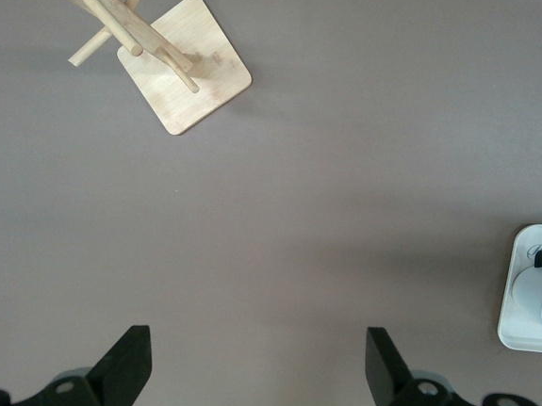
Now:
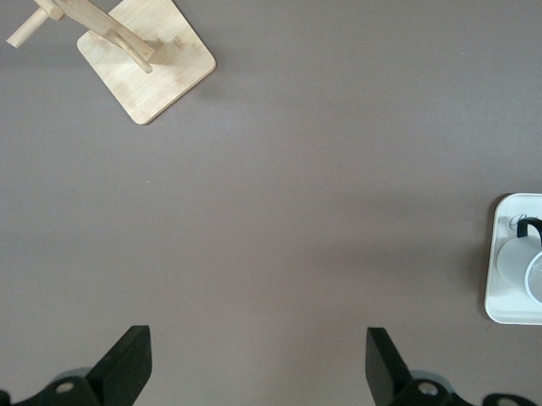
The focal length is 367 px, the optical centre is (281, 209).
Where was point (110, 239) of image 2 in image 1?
[136, 244]
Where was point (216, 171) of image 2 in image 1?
[244, 185]
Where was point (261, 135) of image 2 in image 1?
[291, 152]
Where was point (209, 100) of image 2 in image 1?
[243, 115]
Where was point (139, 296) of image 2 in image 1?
[161, 300]
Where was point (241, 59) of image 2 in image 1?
[277, 77]
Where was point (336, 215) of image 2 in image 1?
[358, 234]
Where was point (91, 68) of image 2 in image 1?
[129, 76]
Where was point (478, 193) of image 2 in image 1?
[499, 221]
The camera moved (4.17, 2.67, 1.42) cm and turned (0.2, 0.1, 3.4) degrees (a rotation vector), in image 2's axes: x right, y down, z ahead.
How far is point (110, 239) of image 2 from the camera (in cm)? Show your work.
Match in image 1: (136, 244)
Lens distortion: small
With the camera's turn undone = (136, 244) rotated by (-0.2, -0.1, -3.4) degrees = (138, 254)
Parallax in x = 138 - 110 = 28 px
Pixels from centre = 138 - 281 = -143 px
Depth = (focal length * move right - pixels from centre * move ahead) / parallax = (367 * 4.17 - (-143) * 1.42) / 28 = (1530.39 - (-203.06)) / 28 = 1733.45 / 28 = 61.9 cm
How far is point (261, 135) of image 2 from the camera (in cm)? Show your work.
Match in image 1: (291, 152)
Lens distortion: small
With the camera's turn undone = (291, 152) rotated by (-0.2, -0.1, -3.4) degrees = (287, 153)
Parallax in x = 287 - 261 = 26 px
Pixels from centre = 287 - 281 = 6 px
Depth = (focal length * move right - pixels from centre * move ahead) / parallax = (367 * 4.17 - 6 * 1.42) / 26 = (1530.39 - 8.52) / 26 = 1521.87 / 26 = 58.5 cm
